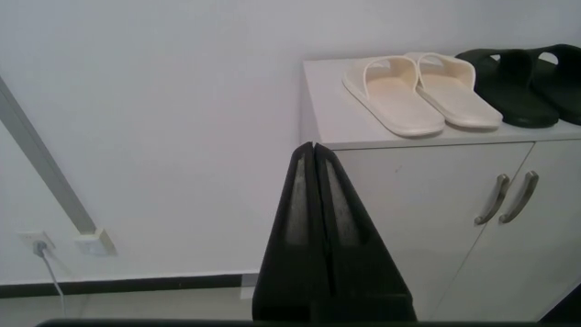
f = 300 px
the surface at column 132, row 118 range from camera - 0.48 metres.
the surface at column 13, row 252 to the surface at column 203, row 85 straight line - 0.61 metres.
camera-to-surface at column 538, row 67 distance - 0.36 metres.
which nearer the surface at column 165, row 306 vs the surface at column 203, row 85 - The surface at column 203, row 85.
